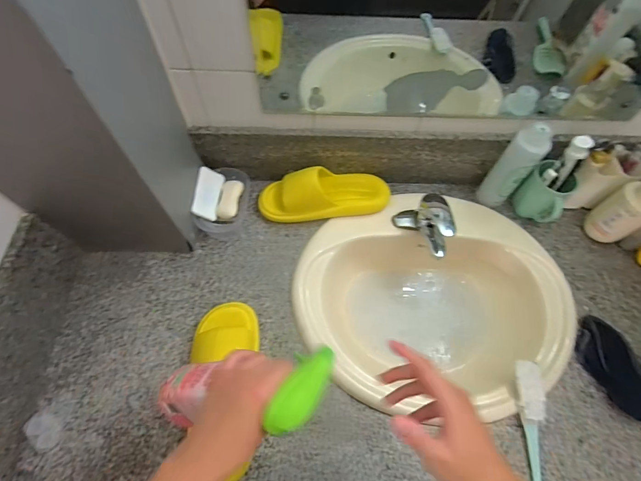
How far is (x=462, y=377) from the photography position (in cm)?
74.6

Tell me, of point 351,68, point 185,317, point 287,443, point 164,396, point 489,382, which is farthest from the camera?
point 351,68

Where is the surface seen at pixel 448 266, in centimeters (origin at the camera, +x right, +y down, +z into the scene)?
(29.5, 6.0, 79.7)

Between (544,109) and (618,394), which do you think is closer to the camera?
(618,394)

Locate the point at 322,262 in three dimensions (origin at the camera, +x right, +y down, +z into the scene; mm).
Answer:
(4, 43, 687)

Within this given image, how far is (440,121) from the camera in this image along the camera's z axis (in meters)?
0.652

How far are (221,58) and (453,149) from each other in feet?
1.518

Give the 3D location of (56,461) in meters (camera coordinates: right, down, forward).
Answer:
(-0.404, 0.338, 0.530)

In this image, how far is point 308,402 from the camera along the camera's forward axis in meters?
0.345

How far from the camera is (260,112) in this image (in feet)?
2.063

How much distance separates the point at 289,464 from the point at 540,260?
609 millimetres

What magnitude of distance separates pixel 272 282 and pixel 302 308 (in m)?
0.085

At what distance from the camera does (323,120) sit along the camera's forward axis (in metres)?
0.661

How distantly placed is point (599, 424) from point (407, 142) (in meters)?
0.592

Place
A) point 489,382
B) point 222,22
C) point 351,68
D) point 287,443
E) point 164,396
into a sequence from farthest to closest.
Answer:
point 351,68, point 489,382, point 287,443, point 222,22, point 164,396

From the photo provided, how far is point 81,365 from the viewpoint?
0.599 meters

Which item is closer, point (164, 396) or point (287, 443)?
point (164, 396)

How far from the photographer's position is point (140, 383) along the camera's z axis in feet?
1.924

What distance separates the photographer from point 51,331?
23.64 inches

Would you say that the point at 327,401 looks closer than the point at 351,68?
Yes

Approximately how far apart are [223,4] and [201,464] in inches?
21.79

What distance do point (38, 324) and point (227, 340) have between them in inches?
12.34

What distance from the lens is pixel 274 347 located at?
62.2 cm
